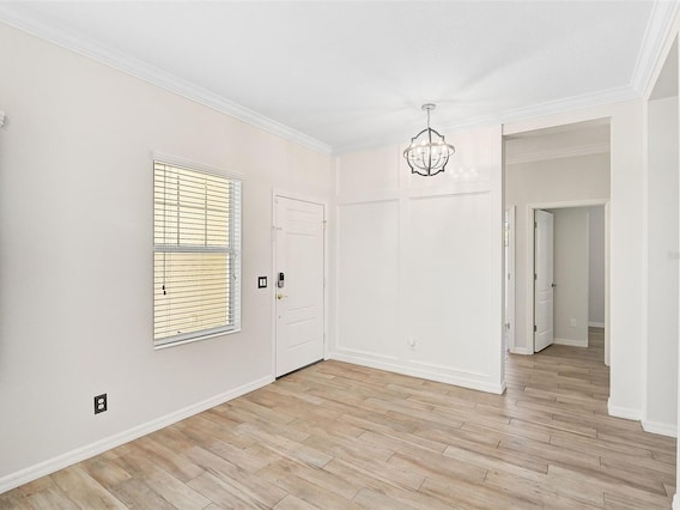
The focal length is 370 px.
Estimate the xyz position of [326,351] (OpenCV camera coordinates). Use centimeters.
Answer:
(-19, 128, 492)

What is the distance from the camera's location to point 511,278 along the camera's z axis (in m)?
5.47

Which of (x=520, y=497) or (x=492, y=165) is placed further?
(x=492, y=165)

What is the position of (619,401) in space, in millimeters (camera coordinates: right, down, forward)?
(2401, 1263, 3287)

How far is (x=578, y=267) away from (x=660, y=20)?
4484mm

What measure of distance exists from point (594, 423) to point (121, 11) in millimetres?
4531

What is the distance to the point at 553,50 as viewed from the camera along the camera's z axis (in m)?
2.65

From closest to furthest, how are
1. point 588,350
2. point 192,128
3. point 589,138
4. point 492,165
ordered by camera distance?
point 192,128, point 492,165, point 589,138, point 588,350

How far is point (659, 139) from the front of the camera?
3.01 meters

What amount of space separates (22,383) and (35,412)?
206 mm

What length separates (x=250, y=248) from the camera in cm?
375

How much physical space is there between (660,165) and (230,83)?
349 centimetres

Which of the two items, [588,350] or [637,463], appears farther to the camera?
[588,350]

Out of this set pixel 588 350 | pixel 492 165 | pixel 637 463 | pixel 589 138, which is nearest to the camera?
pixel 637 463

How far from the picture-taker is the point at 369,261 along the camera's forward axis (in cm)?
467

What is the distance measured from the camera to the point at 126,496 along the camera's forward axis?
2.10 metres

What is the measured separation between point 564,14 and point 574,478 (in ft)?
9.25

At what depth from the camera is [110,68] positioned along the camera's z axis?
261 cm

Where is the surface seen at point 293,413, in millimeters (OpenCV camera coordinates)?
(-409, 1397, 3257)

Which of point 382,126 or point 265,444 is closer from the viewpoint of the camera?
point 265,444

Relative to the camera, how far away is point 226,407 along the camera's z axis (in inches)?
132

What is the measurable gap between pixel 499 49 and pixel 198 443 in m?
3.54

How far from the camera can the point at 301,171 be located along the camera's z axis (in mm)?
4435
